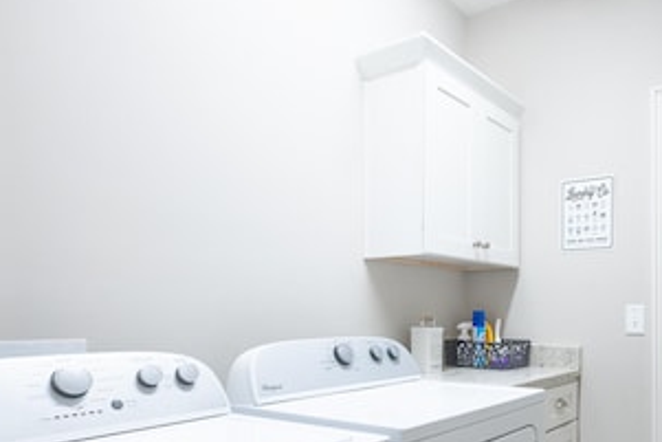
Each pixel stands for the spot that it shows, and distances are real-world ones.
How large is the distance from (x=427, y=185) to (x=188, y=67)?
85 cm

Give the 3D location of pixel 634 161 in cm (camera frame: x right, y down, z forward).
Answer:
(133, -28, 216)

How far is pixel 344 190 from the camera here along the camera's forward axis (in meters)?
2.18

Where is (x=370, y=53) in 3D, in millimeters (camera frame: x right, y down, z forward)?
(191, -631, 2239)

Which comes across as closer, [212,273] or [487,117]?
[212,273]

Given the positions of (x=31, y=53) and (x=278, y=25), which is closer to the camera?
(x=31, y=53)

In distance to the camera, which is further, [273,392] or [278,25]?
[278,25]

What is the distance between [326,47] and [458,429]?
1536 mm

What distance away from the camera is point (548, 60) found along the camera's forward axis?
2.54 m

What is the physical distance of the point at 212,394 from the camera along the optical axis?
1385 millimetres

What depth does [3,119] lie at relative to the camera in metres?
1.48

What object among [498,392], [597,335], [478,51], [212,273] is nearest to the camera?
[498,392]

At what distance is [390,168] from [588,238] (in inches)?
37.9

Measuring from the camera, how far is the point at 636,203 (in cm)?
212

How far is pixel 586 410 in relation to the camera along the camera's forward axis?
2.12 metres

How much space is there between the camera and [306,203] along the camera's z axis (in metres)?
2.05

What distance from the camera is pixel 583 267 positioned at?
225 cm

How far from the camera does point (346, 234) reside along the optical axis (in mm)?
2157

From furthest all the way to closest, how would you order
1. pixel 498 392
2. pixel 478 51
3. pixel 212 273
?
pixel 478 51, pixel 212 273, pixel 498 392

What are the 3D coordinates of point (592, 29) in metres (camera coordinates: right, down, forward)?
(1.22, -0.88, 2.41)

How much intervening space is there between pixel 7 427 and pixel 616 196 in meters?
2.20

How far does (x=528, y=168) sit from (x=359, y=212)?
0.93 m

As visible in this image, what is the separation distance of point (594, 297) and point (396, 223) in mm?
978
